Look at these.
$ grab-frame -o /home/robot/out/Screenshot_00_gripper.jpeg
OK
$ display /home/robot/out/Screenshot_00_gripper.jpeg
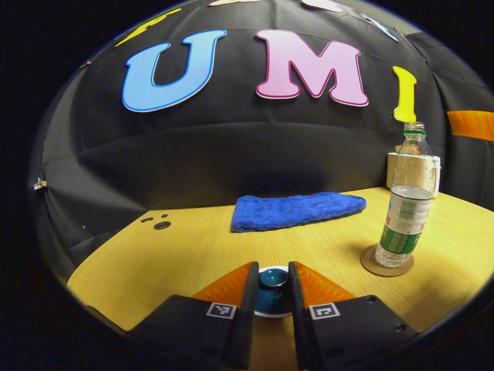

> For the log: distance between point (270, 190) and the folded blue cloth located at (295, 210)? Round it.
around 13 cm
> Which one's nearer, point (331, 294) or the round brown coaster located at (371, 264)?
point (331, 294)
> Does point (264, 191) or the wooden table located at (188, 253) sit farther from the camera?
point (264, 191)
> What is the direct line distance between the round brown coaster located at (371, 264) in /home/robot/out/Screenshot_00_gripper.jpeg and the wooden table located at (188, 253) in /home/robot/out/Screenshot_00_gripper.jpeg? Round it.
around 32 cm
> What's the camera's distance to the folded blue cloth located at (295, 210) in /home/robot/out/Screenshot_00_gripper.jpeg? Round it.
around 37 cm
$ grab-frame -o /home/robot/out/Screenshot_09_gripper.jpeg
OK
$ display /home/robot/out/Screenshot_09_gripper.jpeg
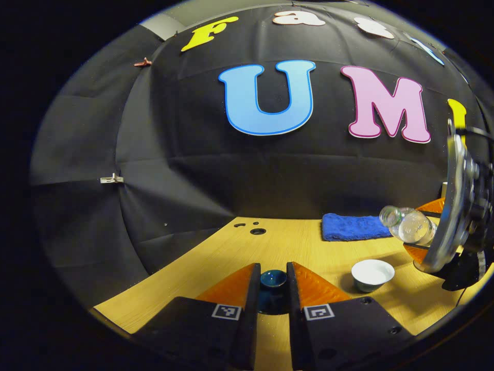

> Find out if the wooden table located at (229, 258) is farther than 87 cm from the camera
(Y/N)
N
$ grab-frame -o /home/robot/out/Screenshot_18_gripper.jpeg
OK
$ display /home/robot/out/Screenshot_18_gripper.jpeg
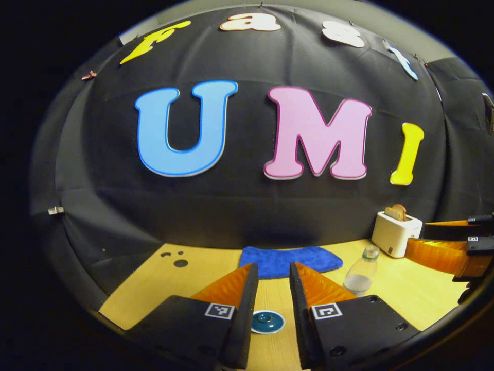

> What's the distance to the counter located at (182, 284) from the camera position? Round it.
around 40 cm
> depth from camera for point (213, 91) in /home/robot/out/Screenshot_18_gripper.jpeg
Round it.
around 39 cm
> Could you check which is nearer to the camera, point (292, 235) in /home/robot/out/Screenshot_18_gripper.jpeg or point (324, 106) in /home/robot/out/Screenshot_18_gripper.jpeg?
point (324, 106) in /home/robot/out/Screenshot_18_gripper.jpeg
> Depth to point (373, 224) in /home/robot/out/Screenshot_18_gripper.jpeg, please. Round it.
around 52 cm
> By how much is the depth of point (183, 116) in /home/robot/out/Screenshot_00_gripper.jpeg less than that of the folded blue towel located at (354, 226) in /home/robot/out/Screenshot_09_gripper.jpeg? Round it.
6 cm
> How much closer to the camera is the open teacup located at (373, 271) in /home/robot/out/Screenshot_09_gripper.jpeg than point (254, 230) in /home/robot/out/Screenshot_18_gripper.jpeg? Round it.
34 cm
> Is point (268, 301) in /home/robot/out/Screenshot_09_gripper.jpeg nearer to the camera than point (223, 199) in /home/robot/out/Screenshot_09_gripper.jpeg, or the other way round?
point (268, 301) in /home/robot/out/Screenshot_09_gripper.jpeg
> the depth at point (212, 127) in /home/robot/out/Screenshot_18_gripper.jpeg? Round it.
around 42 cm
